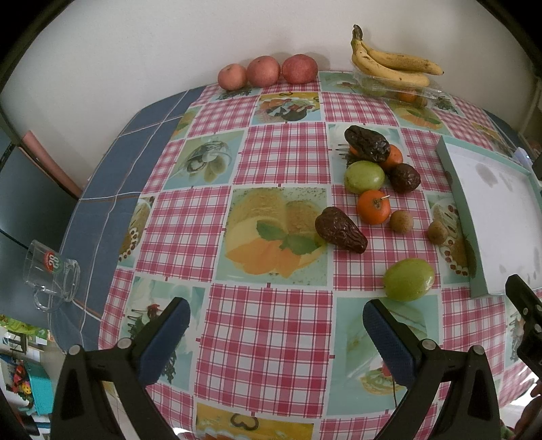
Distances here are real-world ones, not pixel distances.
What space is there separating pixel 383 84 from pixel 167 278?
45.2 cm

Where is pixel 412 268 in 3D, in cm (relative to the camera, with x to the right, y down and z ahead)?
(11.8, 2.6, 14.9)

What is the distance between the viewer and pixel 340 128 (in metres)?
0.27

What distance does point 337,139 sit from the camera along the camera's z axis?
0.857 feet

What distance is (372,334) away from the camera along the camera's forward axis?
0.290ft

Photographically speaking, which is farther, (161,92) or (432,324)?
(161,92)

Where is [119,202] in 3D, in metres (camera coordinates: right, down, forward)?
(-0.277, -0.063, 0.291)

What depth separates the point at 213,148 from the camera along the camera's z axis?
296mm

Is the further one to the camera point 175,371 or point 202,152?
point 202,152

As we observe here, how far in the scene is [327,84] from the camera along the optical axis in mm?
345

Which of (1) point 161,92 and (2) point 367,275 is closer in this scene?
(2) point 367,275

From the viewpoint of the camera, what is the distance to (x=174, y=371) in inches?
6.46

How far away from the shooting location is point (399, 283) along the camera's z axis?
149 millimetres

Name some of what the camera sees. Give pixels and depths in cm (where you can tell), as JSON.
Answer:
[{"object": "shallow teal-rimmed white tray", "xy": [454, 176]}, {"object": "wrinkled dark fruit", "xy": [340, 229], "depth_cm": 18.0}, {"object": "glass mug", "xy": [50, 270]}]

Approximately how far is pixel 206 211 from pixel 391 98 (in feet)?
1.32

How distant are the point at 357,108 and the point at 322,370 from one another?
0.37 meters

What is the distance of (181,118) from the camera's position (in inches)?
14.54

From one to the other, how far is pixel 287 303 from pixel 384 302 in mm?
93
